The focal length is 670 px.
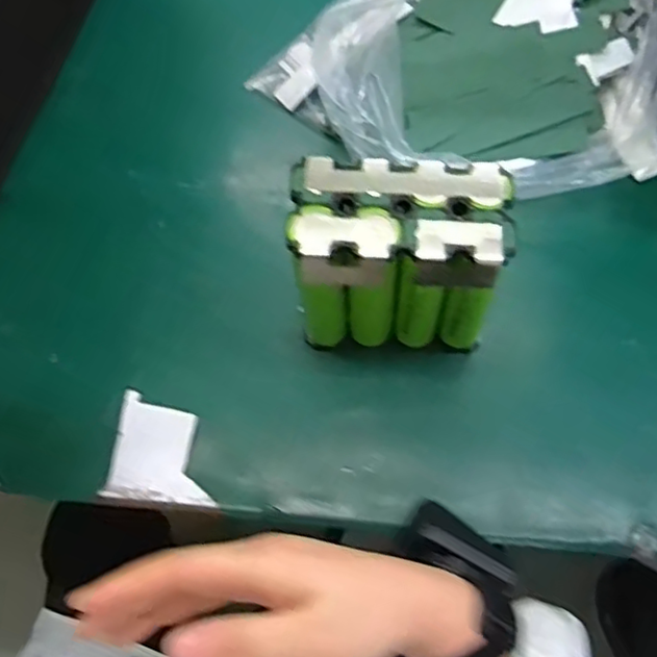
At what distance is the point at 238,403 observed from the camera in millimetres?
512

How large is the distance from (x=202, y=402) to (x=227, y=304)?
0.08m

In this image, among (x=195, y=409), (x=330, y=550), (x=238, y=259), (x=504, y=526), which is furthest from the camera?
(x=238, y=259)

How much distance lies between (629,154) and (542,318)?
0.535 feet

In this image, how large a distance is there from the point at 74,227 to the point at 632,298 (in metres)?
0.47

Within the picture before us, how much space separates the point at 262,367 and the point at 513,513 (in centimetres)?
22.1

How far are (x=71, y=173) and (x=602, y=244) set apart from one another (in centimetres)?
45.6

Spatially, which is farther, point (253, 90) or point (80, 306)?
point (253, 90)

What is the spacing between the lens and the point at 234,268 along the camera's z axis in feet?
1.84

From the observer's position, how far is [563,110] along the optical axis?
1.920 ft

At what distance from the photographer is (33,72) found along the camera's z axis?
0.61 meters

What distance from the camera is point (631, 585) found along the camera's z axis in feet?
3.17

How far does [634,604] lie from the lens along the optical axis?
93.1 cm

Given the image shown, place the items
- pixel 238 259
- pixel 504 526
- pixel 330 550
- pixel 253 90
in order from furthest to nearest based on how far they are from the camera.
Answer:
pixel 253 90 > pixel 238 259 > pixel 504 526 > pixel 330 550

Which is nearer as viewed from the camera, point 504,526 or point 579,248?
point 504,526

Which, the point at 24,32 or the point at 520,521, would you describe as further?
the point at 24,32

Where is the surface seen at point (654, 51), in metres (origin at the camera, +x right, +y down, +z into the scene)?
(0.277, -0.232, 0.553)

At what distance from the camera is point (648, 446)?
493mm

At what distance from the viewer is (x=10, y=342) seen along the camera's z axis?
532mm

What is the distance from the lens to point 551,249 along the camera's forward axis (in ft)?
1.91

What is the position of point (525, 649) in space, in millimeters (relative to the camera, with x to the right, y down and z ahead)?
(102, 166, 324)

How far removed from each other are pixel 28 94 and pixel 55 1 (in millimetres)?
81

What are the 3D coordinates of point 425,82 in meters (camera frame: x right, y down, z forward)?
(0.092, -0.222, 0.622)
